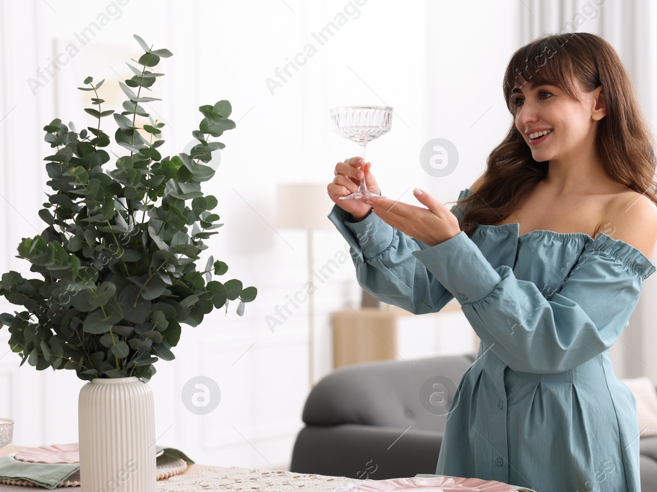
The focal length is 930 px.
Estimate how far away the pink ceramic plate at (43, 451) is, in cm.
170.5
